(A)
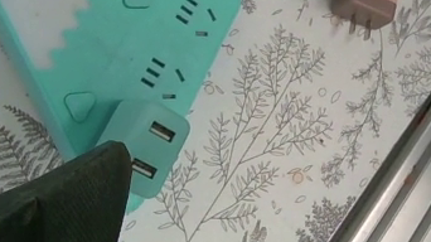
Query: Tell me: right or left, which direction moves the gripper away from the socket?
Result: right
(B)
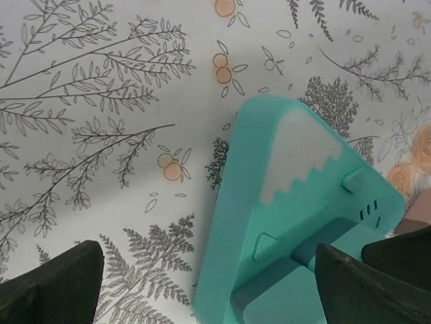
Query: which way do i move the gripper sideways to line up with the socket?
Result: right
